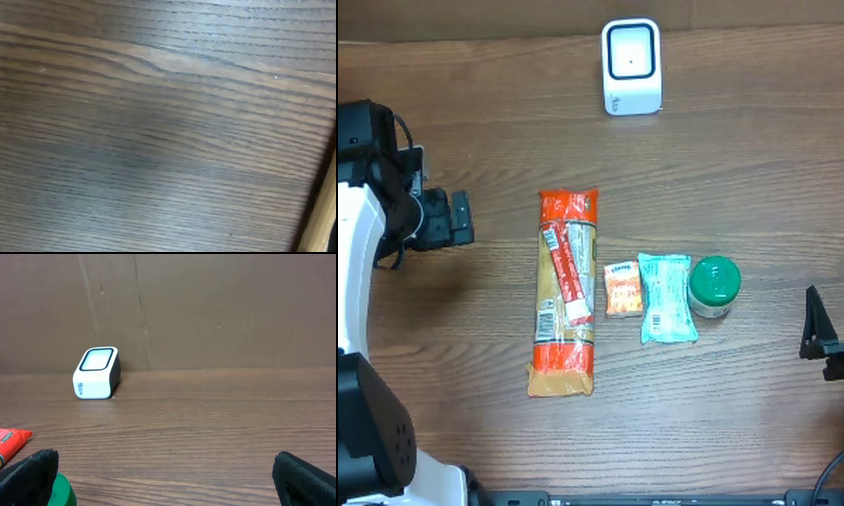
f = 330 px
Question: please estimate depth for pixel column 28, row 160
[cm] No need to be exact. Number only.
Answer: 21

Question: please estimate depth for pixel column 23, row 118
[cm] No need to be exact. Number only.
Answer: 21

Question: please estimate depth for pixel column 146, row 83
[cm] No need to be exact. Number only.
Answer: 21

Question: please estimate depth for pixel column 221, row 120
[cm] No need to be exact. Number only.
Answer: 22

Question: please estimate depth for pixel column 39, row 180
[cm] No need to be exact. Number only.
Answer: 22

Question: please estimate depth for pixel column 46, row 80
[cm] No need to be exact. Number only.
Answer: 20

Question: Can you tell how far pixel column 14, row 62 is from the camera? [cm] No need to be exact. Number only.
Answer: 19

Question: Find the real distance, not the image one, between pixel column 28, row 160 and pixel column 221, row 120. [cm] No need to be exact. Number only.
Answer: 13

